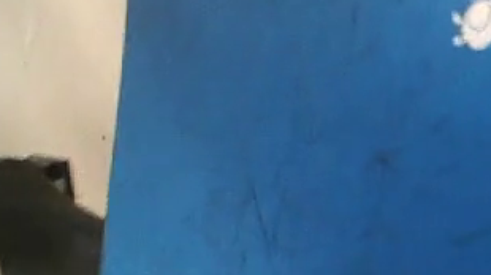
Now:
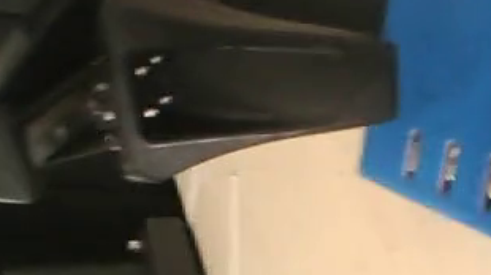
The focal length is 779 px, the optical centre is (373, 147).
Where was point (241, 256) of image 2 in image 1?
out of view
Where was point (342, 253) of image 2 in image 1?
out of view
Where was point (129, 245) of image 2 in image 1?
out of view
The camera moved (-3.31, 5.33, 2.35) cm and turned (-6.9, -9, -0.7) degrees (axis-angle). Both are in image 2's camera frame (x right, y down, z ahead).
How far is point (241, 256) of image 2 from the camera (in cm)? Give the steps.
Match in image 1: out of view, so can't triangulate
Depth: about 43.3 cm
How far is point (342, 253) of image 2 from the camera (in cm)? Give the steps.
Match in image 1: out of view, so can't triangulate
Depth: about 31.5 cm
